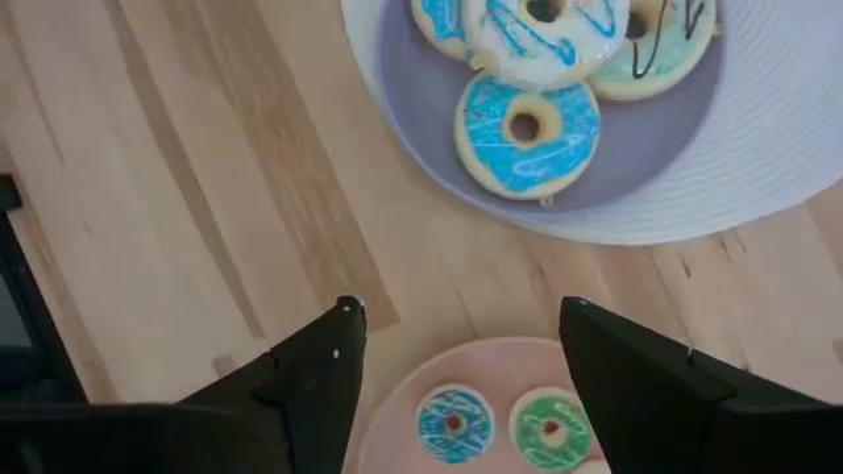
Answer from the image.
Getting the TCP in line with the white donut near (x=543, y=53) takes 4.8 centimetres right and 6.8 centimetres up.
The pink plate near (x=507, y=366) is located 17.8 centimetres from the end effector's fingertips.
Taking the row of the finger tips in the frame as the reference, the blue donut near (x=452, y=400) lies below it.
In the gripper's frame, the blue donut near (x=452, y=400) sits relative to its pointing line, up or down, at 12.8 centimetres down.
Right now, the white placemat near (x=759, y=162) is 25.9 centimetres from the gripper tips.
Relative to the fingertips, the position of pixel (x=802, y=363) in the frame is lower.
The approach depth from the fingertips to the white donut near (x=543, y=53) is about 13.0 centimetres.
